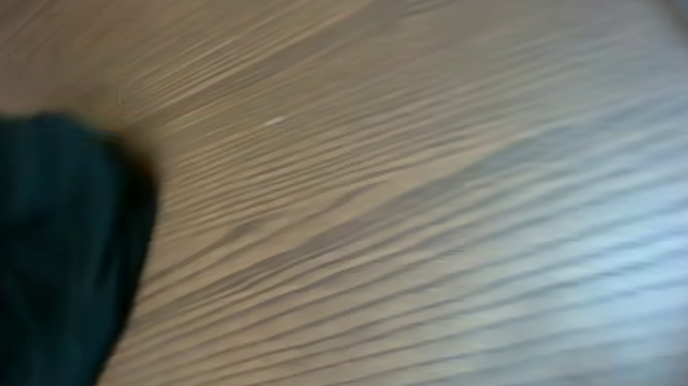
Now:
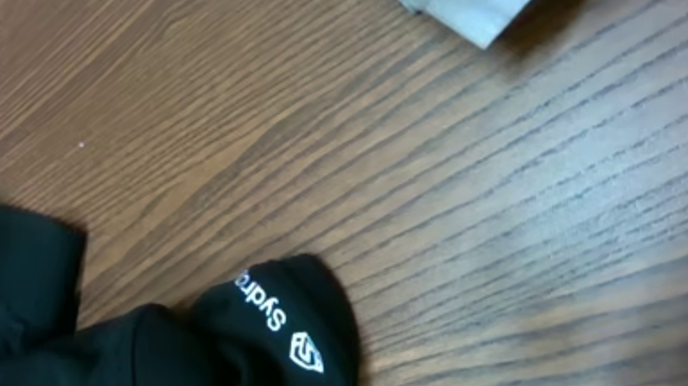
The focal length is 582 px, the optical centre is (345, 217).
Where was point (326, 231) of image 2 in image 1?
[557, 266]
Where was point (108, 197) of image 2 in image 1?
[294, 180]
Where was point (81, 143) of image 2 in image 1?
[274, 119]
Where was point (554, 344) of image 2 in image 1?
out of view
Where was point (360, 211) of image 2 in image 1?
[605, 253]
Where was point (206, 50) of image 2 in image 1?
[445, 50]
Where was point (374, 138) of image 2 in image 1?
[638, 178]
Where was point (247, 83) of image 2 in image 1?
[489, 92]
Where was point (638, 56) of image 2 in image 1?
out of view
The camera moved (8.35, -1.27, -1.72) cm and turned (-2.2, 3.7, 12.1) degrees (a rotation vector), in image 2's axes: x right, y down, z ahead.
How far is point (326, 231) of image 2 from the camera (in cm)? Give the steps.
Same point in image 1: (557, 266)
Lens distortion: small
Corrected for the turn = (557, 266) rotated by (2.2, -3.7, -12.1) degrees = (518, 202)
Shift in x = 518 - 326 = 192 px
Pixels from centre = 518 - 345 = 173 px
Depth = (focal length × move right - pixels from centre × move ahead) / shift = (582 × 8.35 - 173 × (-1.72)) / 192 = (4859.7 - (-297.56)) / 192 = 5157.26 / 192 = 26.9 cm
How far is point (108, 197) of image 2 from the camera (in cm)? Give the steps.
Same point in image 1: (294, 180)
Lens distortion: small
Corrected for the turn = (294, 180) rotated by (2.2, -3.7, -12.1) degrees = (247, 173)
Shift in x = 247 - 108 = 139 px
Pixels from centre = 247 - 345 = -98 px
Depth = (focal length × move right - pixels from centre × move ahead) / shift = (582 × 8.35 - (-98) × (-1.72)) / 139 = (4859.7 - 168.56) / 139 = 4691.14 / 139 = 33.7 cm
